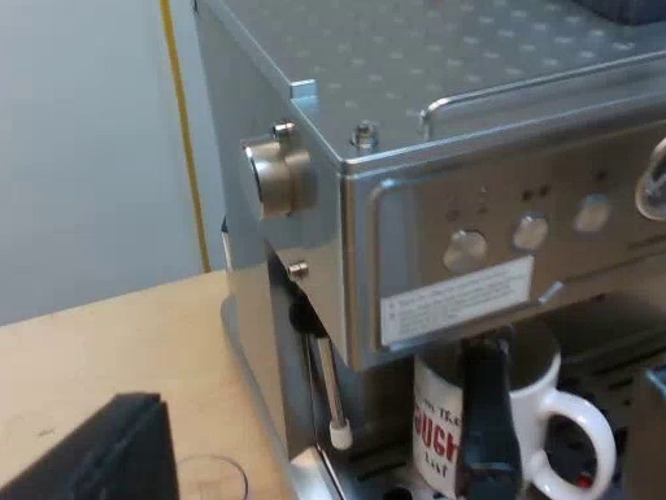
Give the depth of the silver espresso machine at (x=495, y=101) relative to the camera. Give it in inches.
Close to 11.4 inches.

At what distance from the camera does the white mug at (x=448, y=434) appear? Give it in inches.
The white mug at (x=448, y=434) sits about 17.0 inches away.

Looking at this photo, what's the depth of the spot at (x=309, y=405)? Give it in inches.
Somewhere near 19.2 inches.

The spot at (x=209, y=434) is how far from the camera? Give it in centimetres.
Looks like 58.7 centimetres.

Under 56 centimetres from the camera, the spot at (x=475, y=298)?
Yes

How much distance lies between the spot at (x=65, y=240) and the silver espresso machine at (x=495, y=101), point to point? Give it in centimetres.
Approximately 95.3 centimetres.

